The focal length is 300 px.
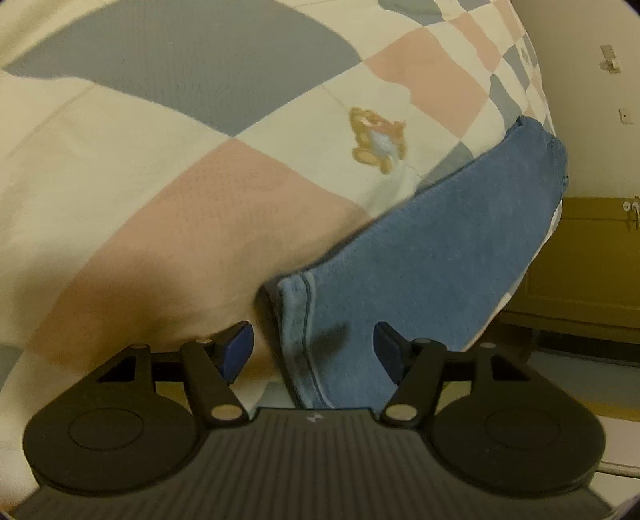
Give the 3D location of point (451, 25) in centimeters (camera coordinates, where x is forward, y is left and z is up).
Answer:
(28.2, -18.9, 31.9)

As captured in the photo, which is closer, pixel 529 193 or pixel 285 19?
pixel 285 19

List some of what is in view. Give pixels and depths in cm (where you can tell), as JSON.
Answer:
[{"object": "checked bedspread", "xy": [180, 180], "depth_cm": 11.6}, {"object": "wooden cabinet", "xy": [579, 280]}]

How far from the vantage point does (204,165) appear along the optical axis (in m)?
0.122

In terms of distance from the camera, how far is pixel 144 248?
10.8cm

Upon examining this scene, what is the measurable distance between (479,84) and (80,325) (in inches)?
17.82

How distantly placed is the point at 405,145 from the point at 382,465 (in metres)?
0.212

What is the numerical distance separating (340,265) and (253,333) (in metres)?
0.065

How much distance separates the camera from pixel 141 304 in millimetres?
110

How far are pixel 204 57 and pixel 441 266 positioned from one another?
23.3cm

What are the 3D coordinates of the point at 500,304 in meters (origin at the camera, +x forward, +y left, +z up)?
(0.358, -0.262, -0.065)

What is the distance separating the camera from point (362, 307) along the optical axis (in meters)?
0.183

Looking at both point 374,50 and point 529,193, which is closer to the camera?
point 374,50

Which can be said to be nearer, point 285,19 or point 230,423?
point 230,423

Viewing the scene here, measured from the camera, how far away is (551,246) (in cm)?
140.6

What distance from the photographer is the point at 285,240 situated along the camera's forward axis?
150 mm

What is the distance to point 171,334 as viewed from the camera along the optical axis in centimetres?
11.9

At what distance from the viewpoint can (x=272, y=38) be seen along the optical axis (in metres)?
0.139
